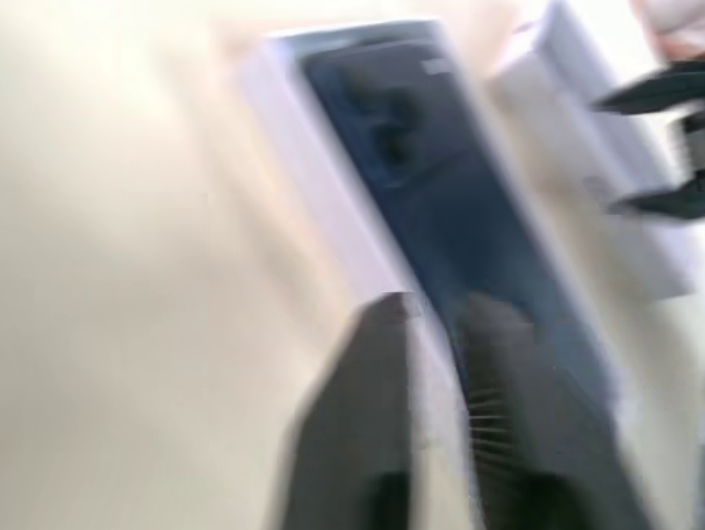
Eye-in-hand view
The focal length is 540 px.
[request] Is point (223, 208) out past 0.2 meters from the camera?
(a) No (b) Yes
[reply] (a)
